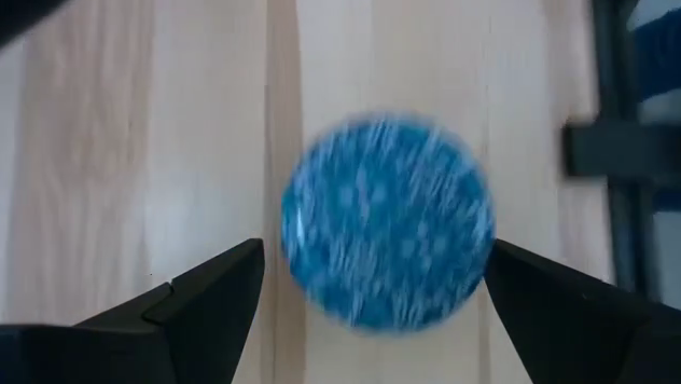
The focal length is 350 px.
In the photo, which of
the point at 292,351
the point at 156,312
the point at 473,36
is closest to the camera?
the point at 156,312

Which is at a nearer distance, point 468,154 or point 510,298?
point 510,298

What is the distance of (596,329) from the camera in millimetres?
64

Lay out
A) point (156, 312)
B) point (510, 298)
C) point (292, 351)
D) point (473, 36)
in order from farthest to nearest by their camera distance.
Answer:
point (473, 36) > point (292, 351) > point (510, 298) > point (156, 312)

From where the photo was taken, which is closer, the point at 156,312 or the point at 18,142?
the point at 156,312

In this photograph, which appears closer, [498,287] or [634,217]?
[498,287]

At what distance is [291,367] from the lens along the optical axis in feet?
0.413

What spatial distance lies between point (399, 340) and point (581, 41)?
0.152 meters

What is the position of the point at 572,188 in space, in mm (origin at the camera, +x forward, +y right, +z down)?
(144, 98, -2)

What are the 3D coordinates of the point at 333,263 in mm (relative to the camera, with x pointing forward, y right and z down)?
(93, -2, 19)

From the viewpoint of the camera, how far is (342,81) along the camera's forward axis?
0.143 metres

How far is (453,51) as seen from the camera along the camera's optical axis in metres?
0.148

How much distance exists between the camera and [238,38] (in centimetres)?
14.1

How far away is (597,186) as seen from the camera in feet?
0.476

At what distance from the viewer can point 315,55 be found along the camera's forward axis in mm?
143

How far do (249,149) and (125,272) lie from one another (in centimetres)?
6.3

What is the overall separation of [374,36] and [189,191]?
3.84 inches

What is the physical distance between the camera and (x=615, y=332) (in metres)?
0.060

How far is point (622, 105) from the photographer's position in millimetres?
150

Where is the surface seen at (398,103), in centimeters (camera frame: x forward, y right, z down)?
(14.3, 2.4, -3.6)

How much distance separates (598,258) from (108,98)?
0.206 metres

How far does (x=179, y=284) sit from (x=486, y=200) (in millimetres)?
82

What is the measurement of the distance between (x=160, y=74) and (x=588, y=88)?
180 millimetres
